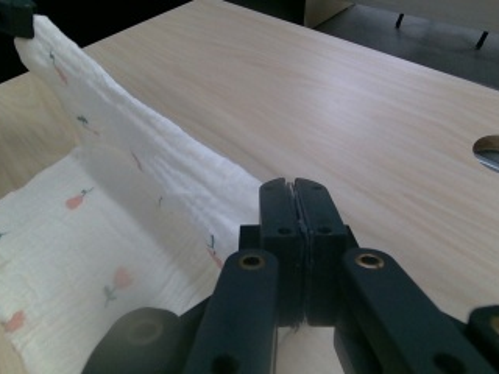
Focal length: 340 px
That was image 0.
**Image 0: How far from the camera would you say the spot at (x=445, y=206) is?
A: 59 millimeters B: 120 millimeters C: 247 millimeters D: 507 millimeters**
C: 247 millimeters

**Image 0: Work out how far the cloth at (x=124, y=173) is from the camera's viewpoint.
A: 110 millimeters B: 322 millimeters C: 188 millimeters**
B: 322 millimeters

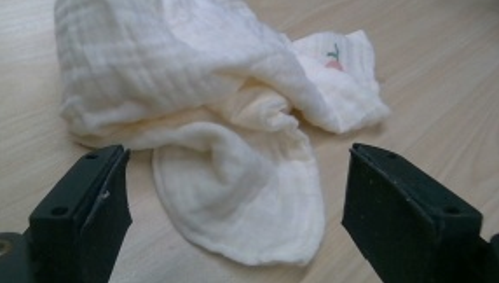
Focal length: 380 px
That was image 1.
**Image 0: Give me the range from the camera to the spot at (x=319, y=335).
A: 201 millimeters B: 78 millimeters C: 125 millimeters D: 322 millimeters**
A: 201 millimeters

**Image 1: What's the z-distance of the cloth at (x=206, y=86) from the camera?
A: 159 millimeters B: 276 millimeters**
A: 159 millimeters

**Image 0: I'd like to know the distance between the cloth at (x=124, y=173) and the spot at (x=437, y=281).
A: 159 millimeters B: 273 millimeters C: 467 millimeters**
B: 273 millimeters

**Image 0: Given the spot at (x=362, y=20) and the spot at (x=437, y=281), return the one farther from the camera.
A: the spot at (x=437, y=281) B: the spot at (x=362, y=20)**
B: the spot at (x=362, y=20)

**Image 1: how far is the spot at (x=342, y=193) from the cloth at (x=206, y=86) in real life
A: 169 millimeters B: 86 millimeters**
B: 86 millimeters

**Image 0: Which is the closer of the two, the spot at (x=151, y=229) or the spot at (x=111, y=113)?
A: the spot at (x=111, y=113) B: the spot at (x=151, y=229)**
A: the spot at (x=111, y=113)

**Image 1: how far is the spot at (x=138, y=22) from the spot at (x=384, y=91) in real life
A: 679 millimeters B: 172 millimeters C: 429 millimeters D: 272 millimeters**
B: 172 millimeters

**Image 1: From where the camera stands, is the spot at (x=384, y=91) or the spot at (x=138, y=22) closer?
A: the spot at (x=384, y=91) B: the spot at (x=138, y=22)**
B: the spot at (x=138, y=22)

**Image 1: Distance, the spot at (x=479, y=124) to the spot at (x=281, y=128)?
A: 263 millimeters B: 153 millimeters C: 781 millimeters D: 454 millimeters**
B: 153 millimeters

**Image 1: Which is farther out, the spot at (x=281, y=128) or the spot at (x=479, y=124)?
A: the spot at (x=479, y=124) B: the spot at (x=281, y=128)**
A: the spot at (x=479, y=124)

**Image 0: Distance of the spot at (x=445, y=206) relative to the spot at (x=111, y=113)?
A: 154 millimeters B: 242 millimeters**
B: 242 millimeters

